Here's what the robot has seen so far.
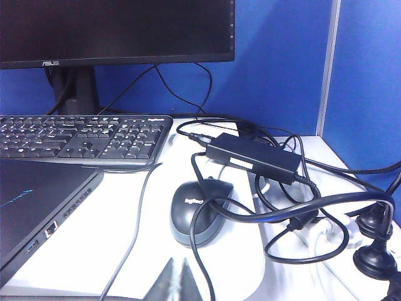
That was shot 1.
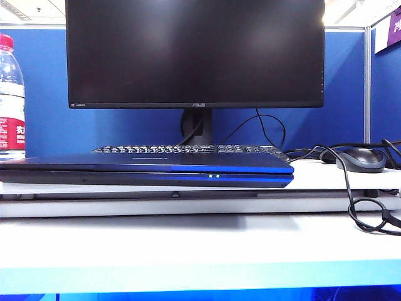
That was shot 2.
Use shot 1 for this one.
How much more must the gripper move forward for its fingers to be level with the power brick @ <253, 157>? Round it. Measured along the approach axis, the fingertips are short of the power brick @ <253, 157> by 28cm.
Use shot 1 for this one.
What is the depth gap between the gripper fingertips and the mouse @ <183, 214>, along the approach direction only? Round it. Only counting the approach direction, the mouse @ <183, 214> is forward of the fingertip plane by 14cm.
